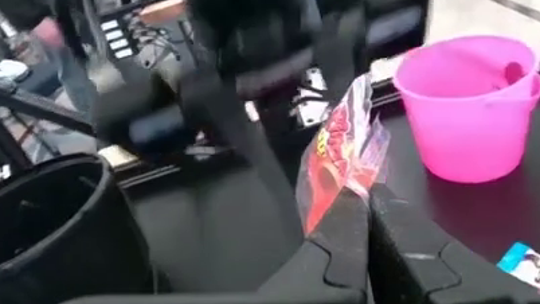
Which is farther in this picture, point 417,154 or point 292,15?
point 417,154

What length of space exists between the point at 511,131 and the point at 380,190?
376 millimetres

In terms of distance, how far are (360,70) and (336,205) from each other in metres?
0.150

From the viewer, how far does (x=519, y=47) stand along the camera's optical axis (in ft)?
1.436

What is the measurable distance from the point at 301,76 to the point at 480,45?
34.1cm

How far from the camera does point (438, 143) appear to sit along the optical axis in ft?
1.436

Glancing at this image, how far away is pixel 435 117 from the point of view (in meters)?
0.414

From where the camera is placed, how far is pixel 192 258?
51.3 cm

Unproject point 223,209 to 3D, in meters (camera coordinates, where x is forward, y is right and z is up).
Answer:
(0.570, -0.057, -0.072)

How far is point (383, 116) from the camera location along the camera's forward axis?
62.2cm

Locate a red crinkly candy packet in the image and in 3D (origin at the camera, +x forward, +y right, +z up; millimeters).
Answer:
[343,159], at (112, 19, -2)

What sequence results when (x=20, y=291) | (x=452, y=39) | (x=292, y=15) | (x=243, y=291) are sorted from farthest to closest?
(x=452, y=39) > (x=243, y=291) > (x=20, y=291) > (x=292, y=15)

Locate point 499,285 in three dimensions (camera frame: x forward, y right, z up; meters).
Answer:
(0.058, 0.032, -0.019)

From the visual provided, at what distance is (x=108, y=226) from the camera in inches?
17.13

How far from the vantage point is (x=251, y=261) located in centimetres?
47.7

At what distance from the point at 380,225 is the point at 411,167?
0.452 meters

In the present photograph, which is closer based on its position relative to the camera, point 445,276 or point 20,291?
point 445,276

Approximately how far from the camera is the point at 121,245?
1.480ft
